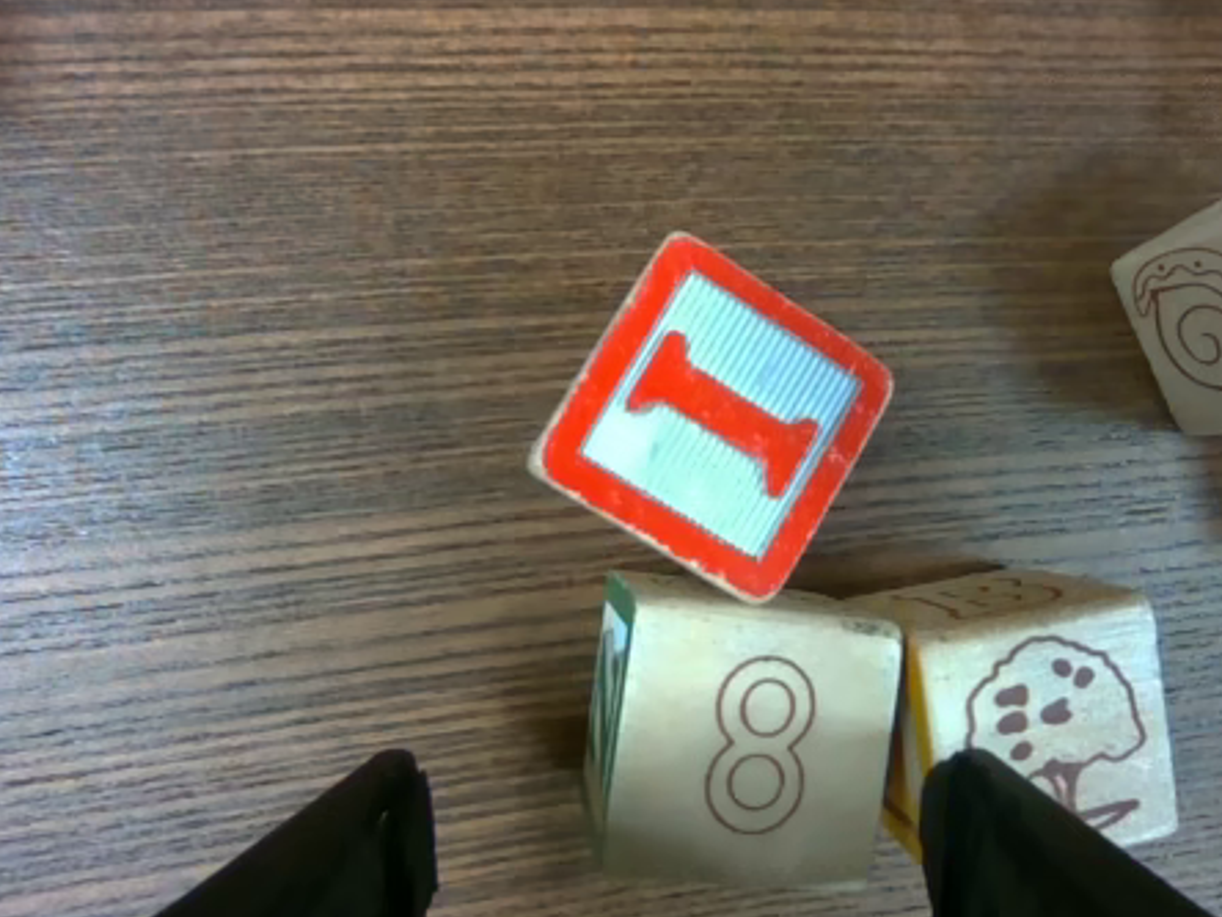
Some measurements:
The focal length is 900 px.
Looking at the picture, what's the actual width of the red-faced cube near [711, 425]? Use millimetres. That'd be about 30 mm.
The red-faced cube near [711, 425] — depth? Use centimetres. Roughly 9.4 cm.
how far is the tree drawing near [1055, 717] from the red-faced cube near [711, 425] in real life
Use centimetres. roughly 5.2 cm
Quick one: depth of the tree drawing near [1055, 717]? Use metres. Looks like 0.102 m.
